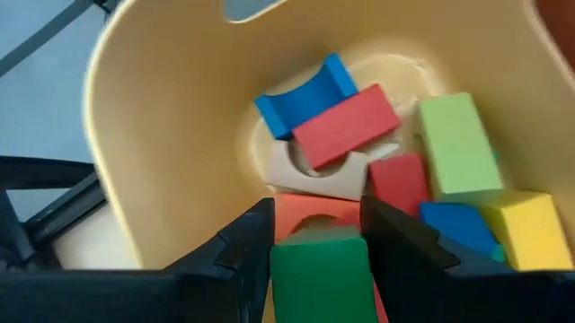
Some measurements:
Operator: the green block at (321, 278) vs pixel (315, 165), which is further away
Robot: pixel (315, 165)
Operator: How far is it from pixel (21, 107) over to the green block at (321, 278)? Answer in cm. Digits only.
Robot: 162.8
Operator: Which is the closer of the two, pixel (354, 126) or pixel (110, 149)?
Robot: pixel (110, 149)
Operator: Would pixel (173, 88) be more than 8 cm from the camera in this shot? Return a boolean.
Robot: True
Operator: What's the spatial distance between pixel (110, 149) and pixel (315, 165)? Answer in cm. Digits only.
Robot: 10.7
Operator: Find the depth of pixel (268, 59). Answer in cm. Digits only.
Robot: 16.4
